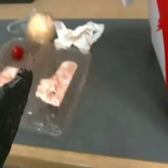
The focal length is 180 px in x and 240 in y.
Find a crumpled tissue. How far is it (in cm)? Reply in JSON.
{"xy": [77, 34], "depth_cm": 47.8}
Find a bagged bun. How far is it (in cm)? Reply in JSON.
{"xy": [41, 28], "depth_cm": 48.2}
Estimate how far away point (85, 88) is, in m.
0.357
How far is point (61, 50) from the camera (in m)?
0.459
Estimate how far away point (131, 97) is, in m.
0.328
